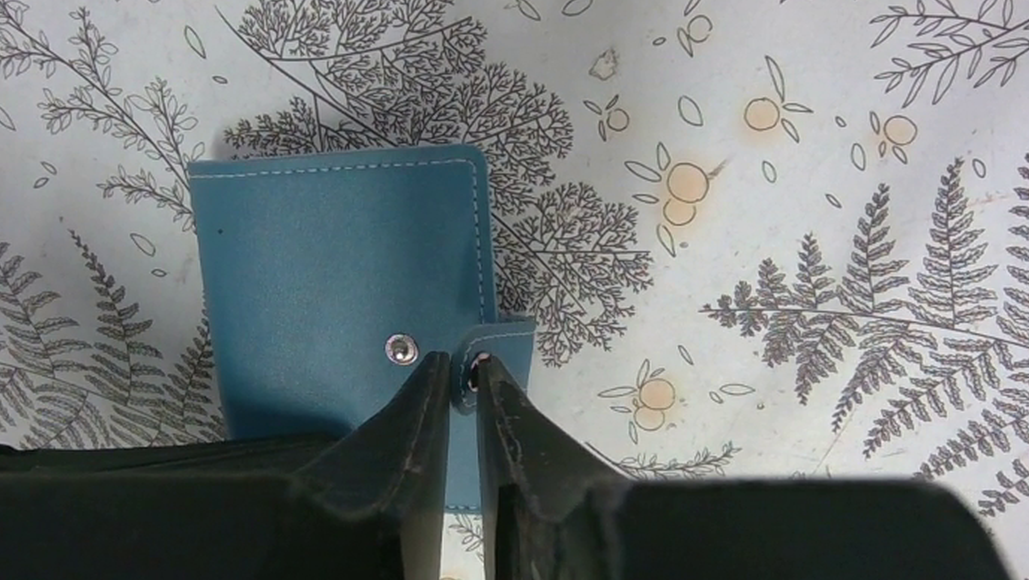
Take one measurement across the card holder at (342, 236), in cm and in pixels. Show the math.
Physical span ≈ 8.6 cm
Edges: (213, 344), (532, 322)
Span in pixels = √((532 - 213)² + (344 - 322)²) = 320 px
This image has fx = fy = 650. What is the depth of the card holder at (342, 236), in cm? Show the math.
Depth = focal length · physical span / span in pixels = 650 · 8.6 / 320 = 17.5 cm
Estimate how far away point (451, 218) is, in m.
0.157
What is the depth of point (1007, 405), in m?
0.174
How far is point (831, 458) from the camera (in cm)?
18.4
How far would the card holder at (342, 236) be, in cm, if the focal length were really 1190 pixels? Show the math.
Depth = focal length · physical span / span in pixels = 1190 · 8.6 / 320 = 32.0 cm
